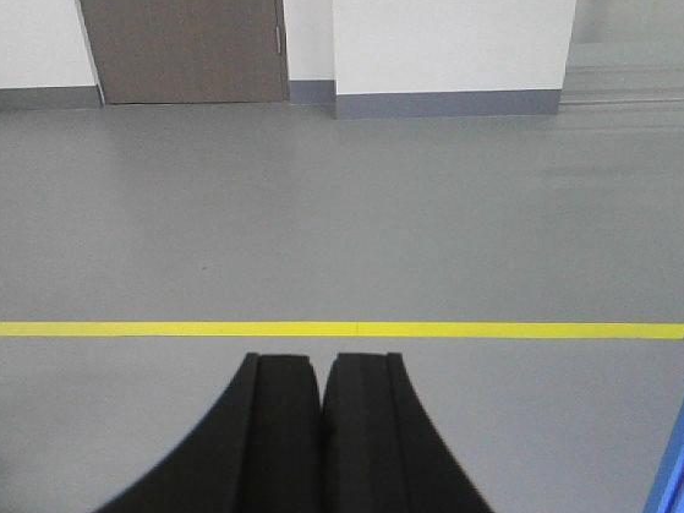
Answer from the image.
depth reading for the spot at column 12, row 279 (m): 1.7
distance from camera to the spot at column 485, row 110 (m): 2.7
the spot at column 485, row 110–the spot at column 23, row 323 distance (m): 2.0
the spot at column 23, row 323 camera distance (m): 1.6
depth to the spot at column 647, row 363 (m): 1.4
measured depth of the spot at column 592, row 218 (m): 1.9
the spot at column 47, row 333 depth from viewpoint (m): 1.5
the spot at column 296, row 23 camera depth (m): 2.7
